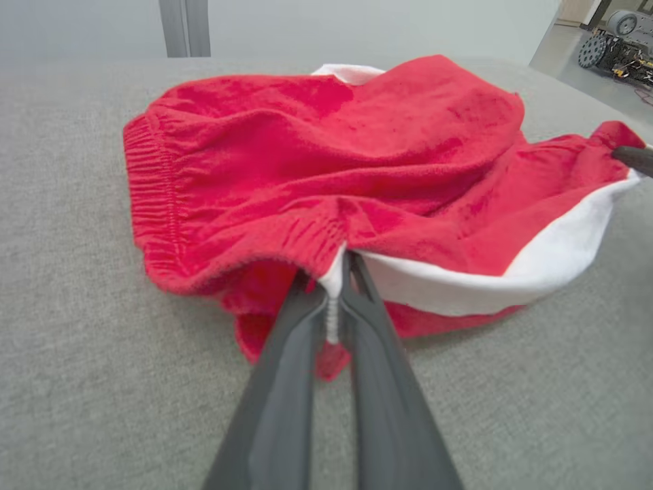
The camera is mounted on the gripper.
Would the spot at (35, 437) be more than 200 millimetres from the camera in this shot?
Nope.
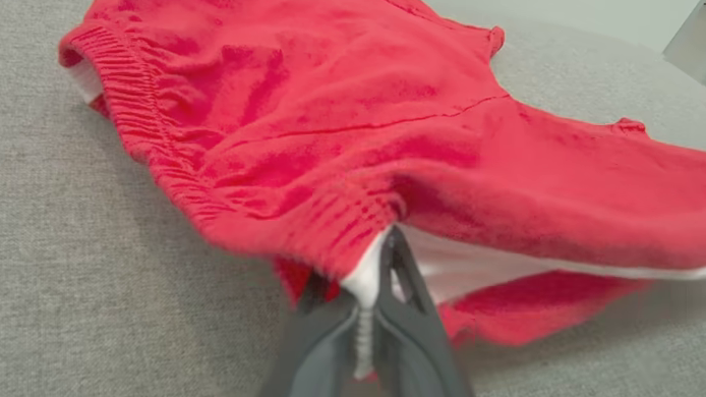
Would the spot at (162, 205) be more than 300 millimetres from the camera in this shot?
Nope.
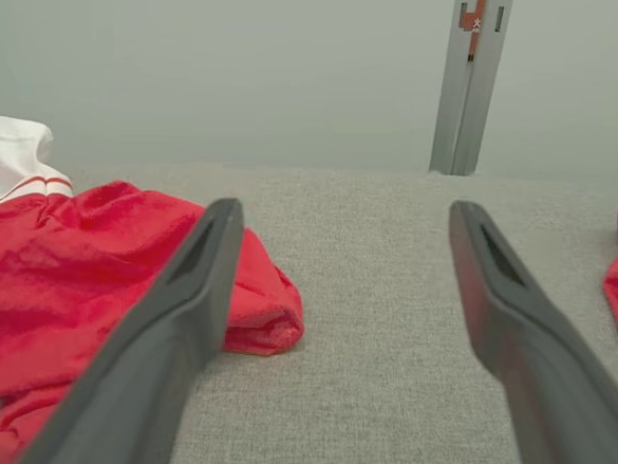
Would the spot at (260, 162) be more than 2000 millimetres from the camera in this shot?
Nope.
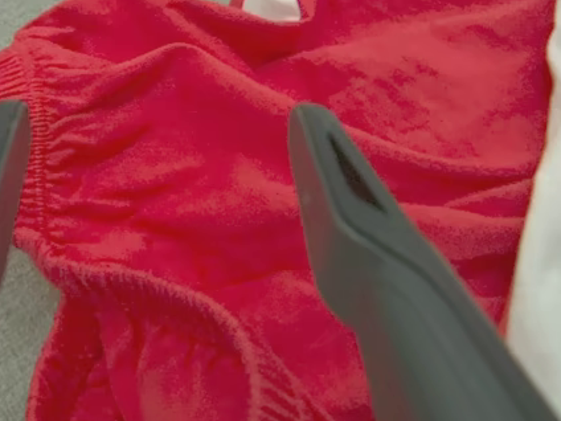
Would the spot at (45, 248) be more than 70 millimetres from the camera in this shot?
Yep.
